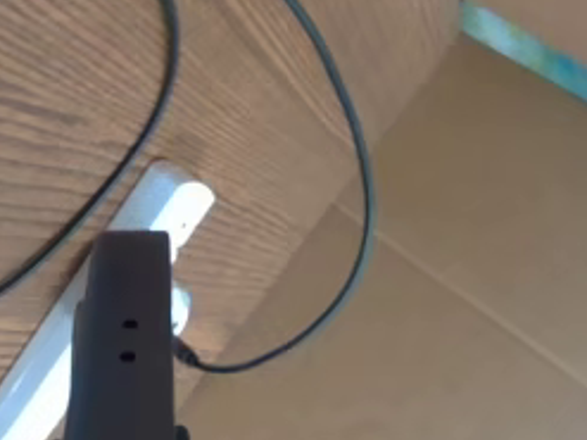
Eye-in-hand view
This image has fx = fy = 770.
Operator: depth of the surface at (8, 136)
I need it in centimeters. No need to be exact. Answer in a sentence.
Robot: The depth of the surface at (8, 136) is 31 centimeters.
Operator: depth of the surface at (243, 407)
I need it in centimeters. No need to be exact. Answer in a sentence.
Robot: The depth of the surface at (243, 407) is 81 centimeters.
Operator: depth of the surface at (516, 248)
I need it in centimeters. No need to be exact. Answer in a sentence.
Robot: The depth of the surface at (516, 248) is 77 centimeters.
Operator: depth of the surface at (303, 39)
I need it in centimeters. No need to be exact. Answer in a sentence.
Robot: The depth of the surface at (303, 39) is 50 centimeters.
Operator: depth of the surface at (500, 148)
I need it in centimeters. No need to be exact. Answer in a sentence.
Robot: The depth of the surface at (500, 148) is 78 centimeters.
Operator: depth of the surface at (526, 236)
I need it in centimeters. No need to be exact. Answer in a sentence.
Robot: The depth of the surface at (526, 236) is 77 centimeters.
